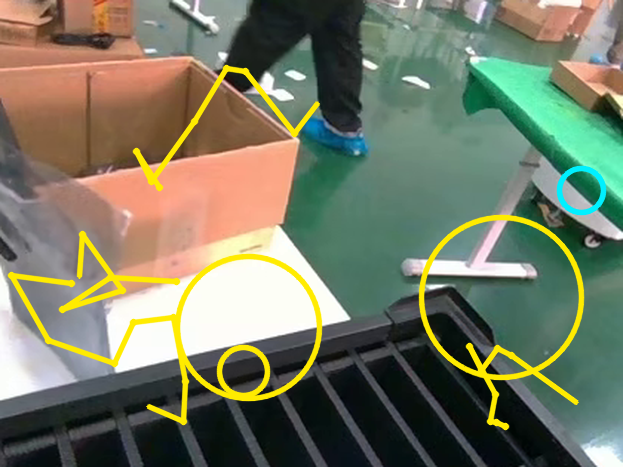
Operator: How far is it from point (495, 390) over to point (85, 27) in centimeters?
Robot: 195.0 centimeters
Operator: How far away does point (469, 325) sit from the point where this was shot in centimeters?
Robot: 49.4 centimeters
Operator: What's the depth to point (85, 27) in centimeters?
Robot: 198.0 centimeters
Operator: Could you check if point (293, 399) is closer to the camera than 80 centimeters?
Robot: Yes
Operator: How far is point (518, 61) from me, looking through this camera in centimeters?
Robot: 428.7 centimeters
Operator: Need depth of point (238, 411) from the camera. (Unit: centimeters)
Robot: 40.2 centimeters
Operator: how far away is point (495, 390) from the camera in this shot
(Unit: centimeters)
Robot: 45.9 centimeters
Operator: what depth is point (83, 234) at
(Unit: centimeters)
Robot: 41.8 centimeters
